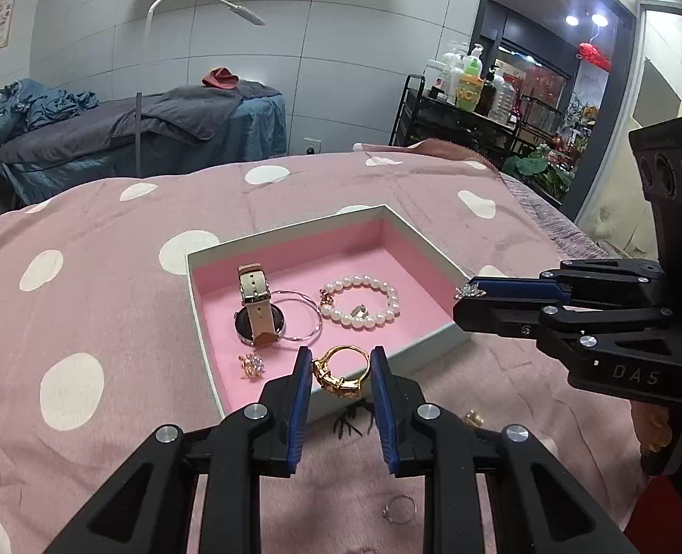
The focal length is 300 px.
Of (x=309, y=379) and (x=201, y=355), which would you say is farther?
(x=201, y=355)

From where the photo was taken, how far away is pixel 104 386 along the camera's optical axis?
0.502 ft

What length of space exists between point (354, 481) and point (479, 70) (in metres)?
1.155

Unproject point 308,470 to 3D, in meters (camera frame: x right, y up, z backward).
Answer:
(-0.019, -0.116, -0.151)

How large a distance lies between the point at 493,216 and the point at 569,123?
4.905 metres

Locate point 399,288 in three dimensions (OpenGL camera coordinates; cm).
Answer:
(5.5, -1.1, -27.5)

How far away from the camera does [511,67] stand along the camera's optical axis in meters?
3.170

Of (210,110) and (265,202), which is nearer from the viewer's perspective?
(265,202)

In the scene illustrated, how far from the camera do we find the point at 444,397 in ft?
0.637

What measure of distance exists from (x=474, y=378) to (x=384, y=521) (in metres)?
0.127

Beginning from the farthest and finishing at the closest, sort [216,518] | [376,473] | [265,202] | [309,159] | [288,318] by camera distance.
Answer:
[309,159] > [265,202] > [288,318] > [376,473] > [216,518]

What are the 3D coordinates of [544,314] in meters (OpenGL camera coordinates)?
(0.084, -0.015, -0.100)

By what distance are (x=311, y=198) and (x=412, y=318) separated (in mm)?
214

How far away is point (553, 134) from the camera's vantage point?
350.6 cm

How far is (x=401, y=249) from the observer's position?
0.288m

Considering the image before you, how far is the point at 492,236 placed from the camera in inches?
13.78

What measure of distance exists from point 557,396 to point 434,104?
865 millimetres

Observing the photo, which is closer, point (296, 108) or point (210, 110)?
point (210, 110)

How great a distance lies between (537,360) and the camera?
215mm

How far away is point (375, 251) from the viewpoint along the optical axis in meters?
0.313

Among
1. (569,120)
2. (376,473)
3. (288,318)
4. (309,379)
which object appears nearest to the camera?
(309,379)

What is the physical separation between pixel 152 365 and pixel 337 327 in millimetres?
150

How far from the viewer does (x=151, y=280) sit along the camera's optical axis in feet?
0.793
